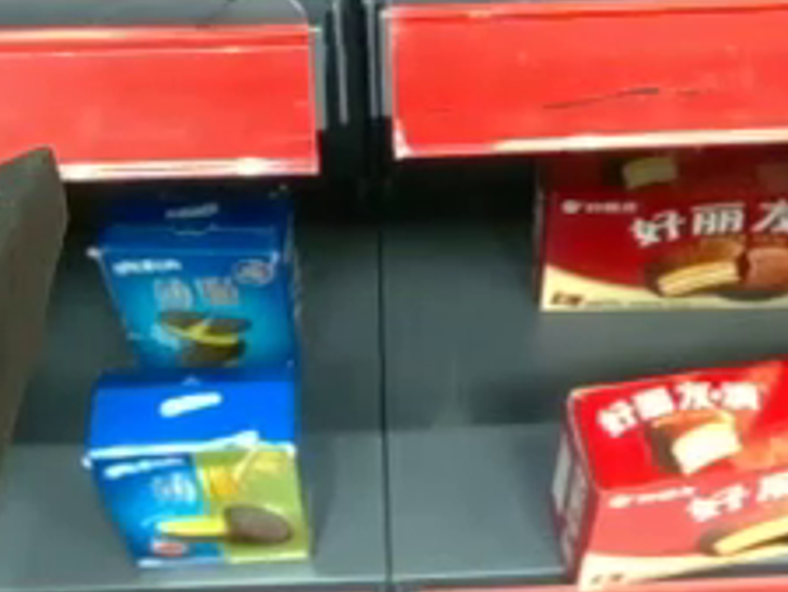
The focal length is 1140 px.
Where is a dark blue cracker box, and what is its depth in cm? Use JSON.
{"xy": [197, 250], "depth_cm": 54.2}
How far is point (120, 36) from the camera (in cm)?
25.8
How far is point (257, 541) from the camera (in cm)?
54.7
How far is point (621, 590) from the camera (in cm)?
56.6
